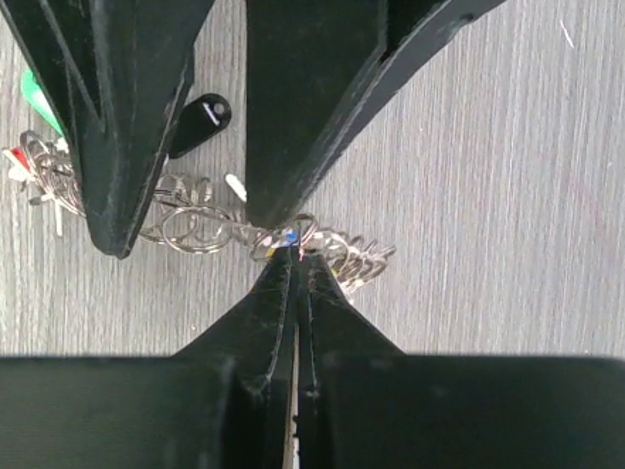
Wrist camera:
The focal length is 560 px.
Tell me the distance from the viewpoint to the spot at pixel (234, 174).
31.5 centimetres

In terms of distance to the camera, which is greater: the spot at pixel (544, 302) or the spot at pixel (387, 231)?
the spot at pixel (544, 302)

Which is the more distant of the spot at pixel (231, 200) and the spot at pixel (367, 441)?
the spot at pixel (231, 200)

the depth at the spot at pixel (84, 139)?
12.4 centimetres

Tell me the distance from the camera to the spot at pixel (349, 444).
3.4 centimetres

